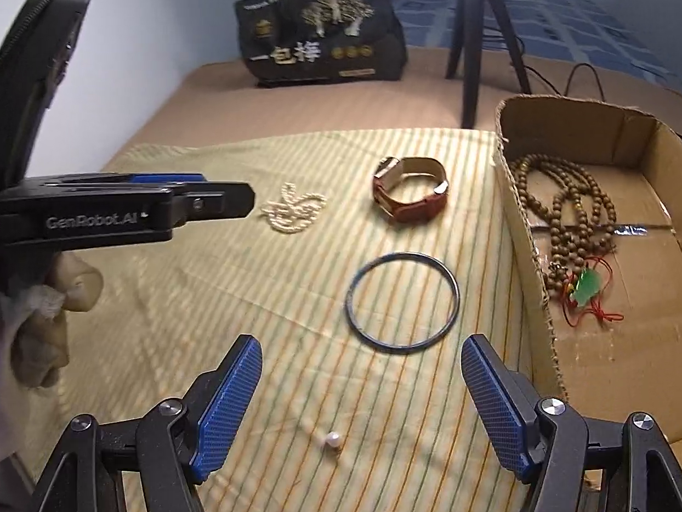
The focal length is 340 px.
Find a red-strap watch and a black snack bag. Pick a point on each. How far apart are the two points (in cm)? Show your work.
Red-strap watch: pixel (391, 171), depth ~ 25.4 cm
Black snack bag: pixel (324, 32), depth ~ 37.1 cm
Offset across the image ~ 23.3 cm
Depth offset = 37.1 - 25.4 = 11.7 cm
Straight-line distance = sqrt(offset across the image**2 + depth offset**2) = sqrt(23.3**2 + 11.7**2) = 26.1 cm
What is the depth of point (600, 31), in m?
0.564
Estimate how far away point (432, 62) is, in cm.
42.5
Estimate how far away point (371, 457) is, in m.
0.150
